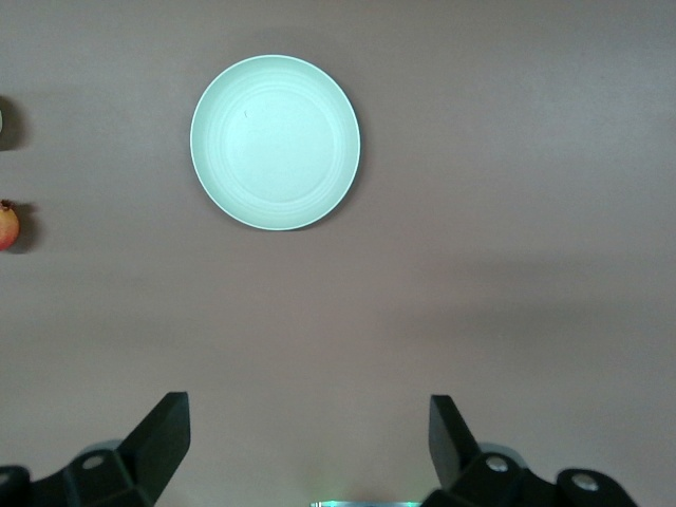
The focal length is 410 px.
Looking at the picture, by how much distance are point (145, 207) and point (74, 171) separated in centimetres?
11.1

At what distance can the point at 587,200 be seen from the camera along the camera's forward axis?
572 millimetres

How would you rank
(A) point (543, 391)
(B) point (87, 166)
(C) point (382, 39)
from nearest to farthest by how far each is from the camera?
(C) point (382, 39)
(B) point (87, 166)
(A) point (543, 391)

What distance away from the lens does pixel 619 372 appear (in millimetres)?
622

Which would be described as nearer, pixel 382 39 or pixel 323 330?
pixel 382 39

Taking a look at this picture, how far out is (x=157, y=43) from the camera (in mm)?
542

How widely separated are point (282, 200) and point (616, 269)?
49.4cm

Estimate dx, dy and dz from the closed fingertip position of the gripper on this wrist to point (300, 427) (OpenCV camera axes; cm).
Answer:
(-5.4, 21.6, 48.9)

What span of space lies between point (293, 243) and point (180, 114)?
236 millimetres

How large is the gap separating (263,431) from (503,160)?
21.71 inches

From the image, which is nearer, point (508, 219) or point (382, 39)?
point (382, 39)

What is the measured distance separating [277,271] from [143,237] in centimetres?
20.3

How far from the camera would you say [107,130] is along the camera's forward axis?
56.6 centimetres

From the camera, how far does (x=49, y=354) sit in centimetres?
63.6

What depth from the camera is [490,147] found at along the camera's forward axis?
22.08 inches

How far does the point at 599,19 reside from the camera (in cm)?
52.6

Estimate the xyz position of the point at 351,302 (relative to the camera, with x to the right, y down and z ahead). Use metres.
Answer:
(0.016, 0.071, 0.609)

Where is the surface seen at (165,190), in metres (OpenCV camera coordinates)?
(-0.251, -0.092, 0.582)

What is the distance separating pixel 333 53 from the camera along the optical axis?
1.773ft

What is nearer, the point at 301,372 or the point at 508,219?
the point at 508,219

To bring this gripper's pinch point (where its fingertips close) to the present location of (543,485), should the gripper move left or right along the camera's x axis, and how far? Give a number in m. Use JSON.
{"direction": "right", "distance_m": 0.063}

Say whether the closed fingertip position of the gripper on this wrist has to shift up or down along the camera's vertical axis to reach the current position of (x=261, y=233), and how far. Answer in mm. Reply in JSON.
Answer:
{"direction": "up", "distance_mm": 90}

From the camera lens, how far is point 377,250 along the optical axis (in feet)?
1.946

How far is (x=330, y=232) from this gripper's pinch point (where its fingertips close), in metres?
0.435

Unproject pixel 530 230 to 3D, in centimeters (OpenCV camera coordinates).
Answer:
(27.2, -3.5, 58.3)

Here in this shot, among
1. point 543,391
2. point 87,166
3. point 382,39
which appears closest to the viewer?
point 382,39

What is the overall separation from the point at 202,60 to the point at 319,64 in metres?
0.158
